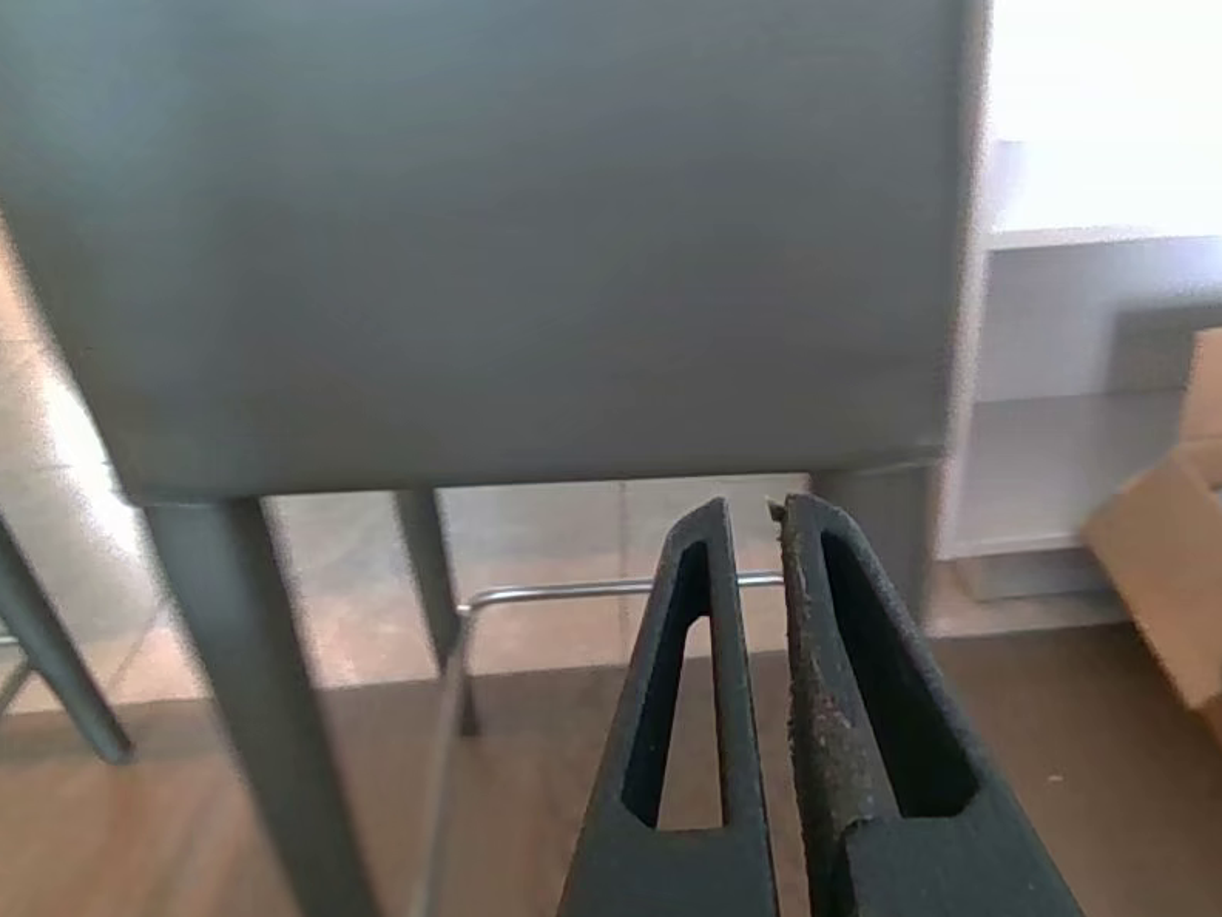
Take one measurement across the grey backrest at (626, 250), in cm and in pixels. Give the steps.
Physical span ≈ 35.1 cm
Edge pixels: (19, 250), (960, 250)
Span in the image = 960 - 19 = 941 px
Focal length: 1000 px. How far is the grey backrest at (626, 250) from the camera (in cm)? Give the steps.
Distance from the camera = focal length · physical span / span in the image = 1000 · 35.1 / 941 = 37.3 cm
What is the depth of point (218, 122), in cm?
33.8
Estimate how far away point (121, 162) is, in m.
0.345
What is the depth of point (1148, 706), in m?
1.018
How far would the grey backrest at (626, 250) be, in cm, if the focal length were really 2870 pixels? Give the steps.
Distance from the camera = focal length · physical span / span in the image = 2870 · 35.1 / 941 = 107.1 cm
